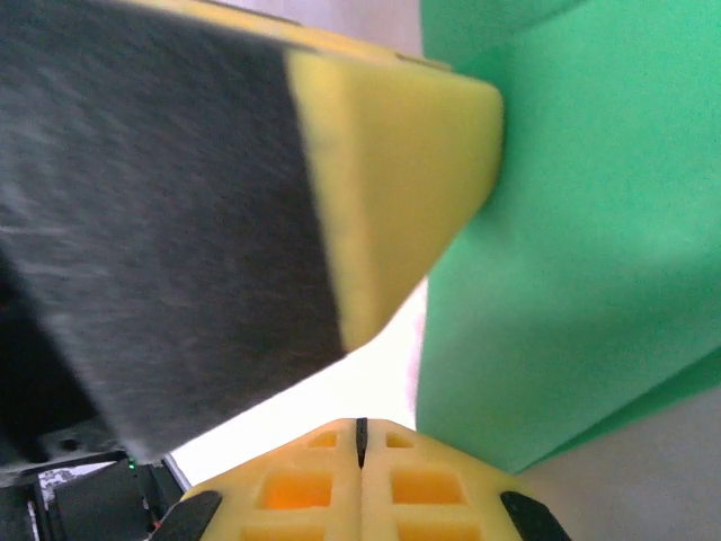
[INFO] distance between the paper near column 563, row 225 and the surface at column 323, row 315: 4.0cm
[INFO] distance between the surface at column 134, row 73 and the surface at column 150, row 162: 0.7cm
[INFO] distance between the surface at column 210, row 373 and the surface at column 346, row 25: 8.0cm
